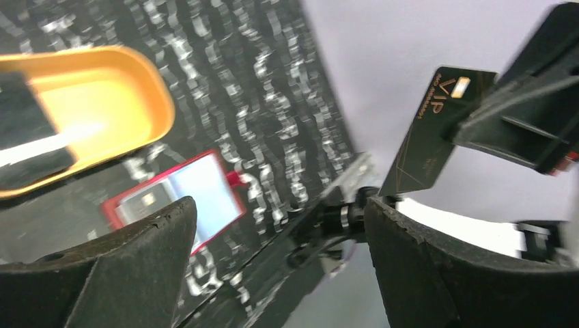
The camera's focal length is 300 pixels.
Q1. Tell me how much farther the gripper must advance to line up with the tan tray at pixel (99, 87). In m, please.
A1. 0.182

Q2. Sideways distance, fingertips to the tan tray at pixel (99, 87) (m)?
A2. 0.195 to the left

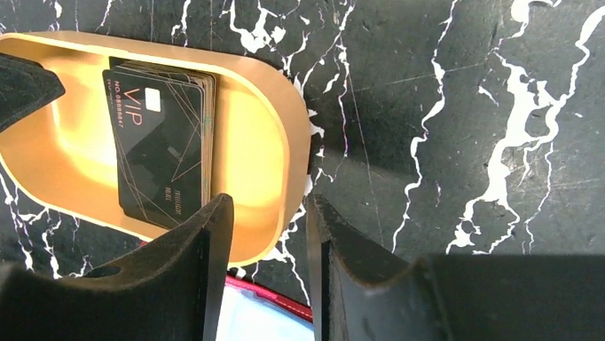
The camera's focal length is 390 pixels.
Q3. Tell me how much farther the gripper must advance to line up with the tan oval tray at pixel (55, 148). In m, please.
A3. 0.088

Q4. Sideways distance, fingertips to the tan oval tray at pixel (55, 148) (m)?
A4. 0.146 to the left

